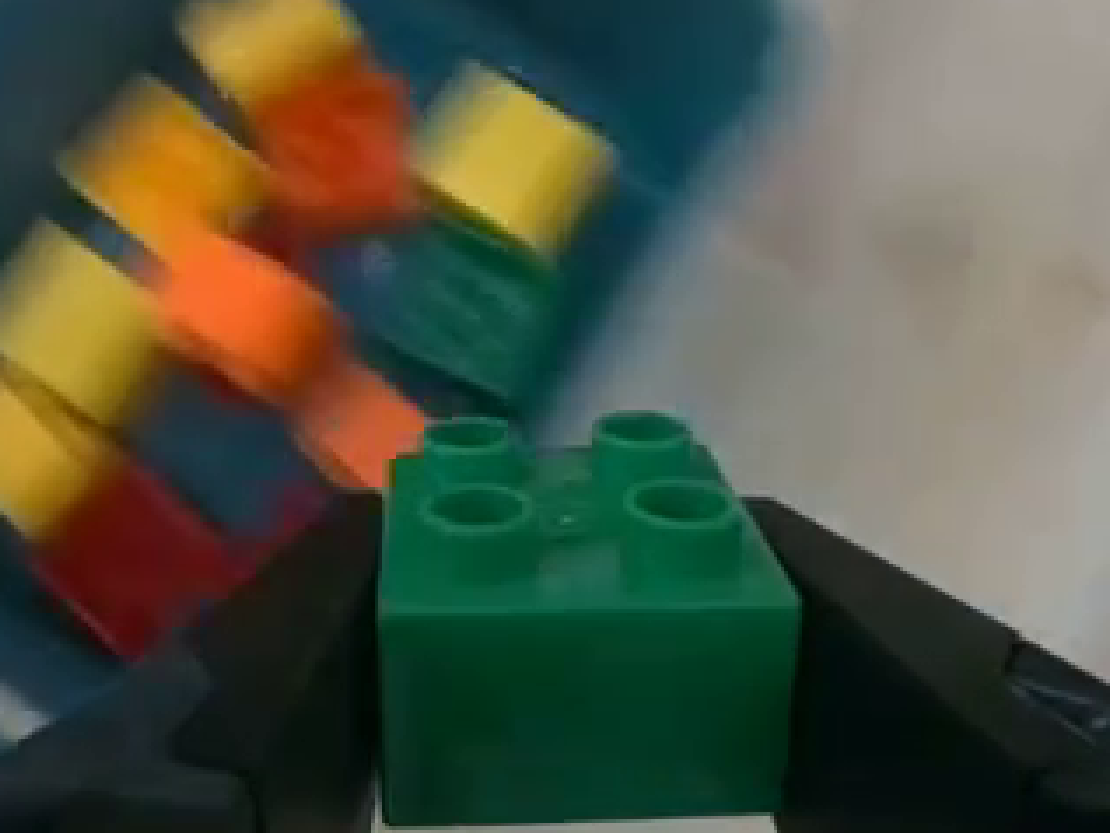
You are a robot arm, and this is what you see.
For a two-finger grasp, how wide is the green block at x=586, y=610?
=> 3 centimetres
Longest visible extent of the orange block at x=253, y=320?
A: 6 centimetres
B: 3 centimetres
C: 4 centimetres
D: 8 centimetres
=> C
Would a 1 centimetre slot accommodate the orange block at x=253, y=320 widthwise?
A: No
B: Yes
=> A
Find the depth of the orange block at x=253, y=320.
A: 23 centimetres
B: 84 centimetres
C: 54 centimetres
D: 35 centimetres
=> A
